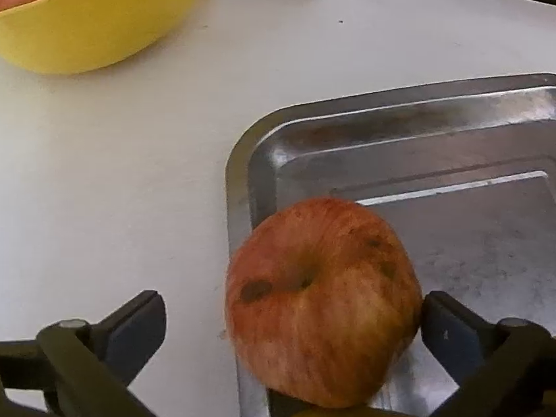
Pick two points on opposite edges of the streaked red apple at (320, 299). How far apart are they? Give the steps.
Physical size ~ 5.7 cm
Edge pixels: (265, 385), (376, 215)
Apparent size = sqrt((376 - 265)**2 + (385 - 215)**2) = 203 px
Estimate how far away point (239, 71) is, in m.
0.278
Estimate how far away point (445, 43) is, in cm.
29.4
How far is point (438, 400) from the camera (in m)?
0.167
